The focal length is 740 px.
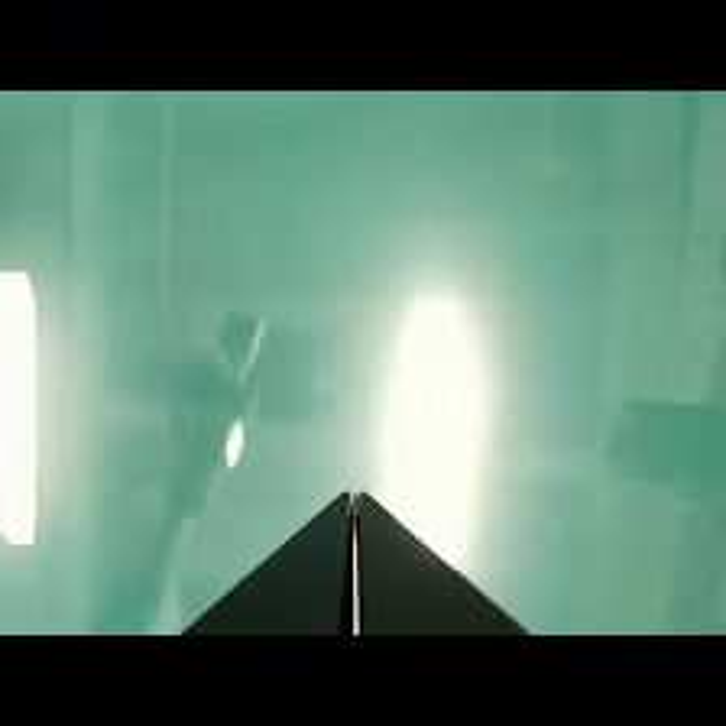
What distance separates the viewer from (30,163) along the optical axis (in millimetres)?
398

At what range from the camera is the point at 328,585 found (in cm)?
12.1

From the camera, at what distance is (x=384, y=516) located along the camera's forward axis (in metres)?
0.149

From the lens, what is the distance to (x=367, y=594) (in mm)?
127

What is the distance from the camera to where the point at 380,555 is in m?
0.130

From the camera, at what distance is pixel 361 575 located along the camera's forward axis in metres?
0.138

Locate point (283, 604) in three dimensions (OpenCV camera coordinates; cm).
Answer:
(-0.5, 3.0, 11.2)

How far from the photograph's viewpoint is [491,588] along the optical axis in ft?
1.140

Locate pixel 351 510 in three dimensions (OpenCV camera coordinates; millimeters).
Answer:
(8, 23, 156)

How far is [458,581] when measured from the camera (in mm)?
119

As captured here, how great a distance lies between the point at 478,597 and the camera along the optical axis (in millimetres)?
113

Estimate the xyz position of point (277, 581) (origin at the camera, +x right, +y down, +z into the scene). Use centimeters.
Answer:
(-0.6, 2.9, 12.0)
